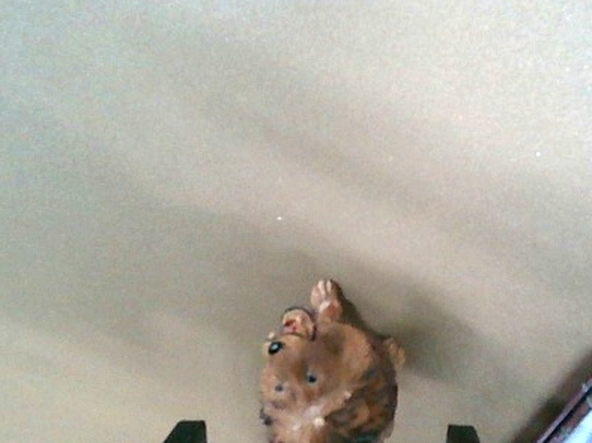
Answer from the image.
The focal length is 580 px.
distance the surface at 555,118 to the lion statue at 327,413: 10.3 cm.
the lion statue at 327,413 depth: 12.2 cm.
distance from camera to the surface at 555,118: 15.9 cm.
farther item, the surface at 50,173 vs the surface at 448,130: The surface at 50,173.
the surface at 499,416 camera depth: 18.8 cm.
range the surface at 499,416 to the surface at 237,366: 9.3 cm.
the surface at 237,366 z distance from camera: 20.9 cm.
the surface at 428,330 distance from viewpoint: 18.6 cm.
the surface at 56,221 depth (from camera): 21.0 cm.
